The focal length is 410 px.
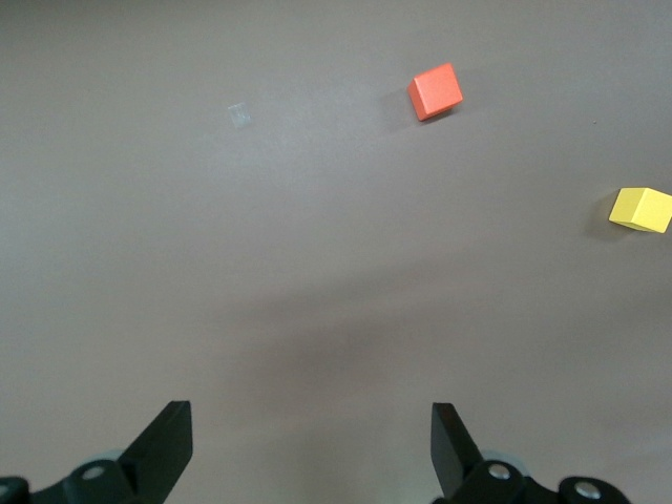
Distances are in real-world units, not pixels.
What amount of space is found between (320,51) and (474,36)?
0.680ft

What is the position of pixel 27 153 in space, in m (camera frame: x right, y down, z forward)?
(-0.429, -0.142, 0.556)

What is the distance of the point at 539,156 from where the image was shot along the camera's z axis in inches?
22.41

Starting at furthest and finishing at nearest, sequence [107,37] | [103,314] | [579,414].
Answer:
1. [579,414]
2. [103,314]
3. [107,37]

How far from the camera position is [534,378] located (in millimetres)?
620

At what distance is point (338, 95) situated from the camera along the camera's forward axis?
552 mm

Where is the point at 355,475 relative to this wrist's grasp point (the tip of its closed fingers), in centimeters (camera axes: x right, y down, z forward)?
(3.6, 28.3, 47.5)

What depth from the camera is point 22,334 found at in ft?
1.952

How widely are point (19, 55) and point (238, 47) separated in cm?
29.0

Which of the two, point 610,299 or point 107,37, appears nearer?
point 107,37

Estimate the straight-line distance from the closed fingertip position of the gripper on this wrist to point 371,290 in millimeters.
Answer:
434

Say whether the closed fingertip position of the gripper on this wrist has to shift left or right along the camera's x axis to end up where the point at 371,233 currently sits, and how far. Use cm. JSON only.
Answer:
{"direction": "right", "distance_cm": 5.6}

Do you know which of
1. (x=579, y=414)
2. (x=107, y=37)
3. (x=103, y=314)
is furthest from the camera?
(x=579, y=414)

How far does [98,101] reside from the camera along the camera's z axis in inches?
21.54

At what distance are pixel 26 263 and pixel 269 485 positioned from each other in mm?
493

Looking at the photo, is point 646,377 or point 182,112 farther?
point 646,377

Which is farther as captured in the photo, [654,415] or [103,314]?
[654,415]

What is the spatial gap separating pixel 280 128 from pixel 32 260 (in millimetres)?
405

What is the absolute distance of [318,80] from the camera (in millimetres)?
548

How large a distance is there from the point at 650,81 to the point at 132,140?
2.351ft

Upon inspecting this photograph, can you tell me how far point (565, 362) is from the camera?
0.617m

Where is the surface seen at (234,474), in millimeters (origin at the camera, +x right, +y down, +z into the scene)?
(-165, 342, 636)

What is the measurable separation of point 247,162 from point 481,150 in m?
0.326

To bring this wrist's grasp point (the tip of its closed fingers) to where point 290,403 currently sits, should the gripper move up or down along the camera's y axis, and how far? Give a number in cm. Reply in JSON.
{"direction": "down", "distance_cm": 16.2}

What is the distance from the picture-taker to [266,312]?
596 mm

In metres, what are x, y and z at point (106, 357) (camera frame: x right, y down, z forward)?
(-0.347, 0.151, 0.603)

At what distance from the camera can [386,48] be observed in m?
0.544
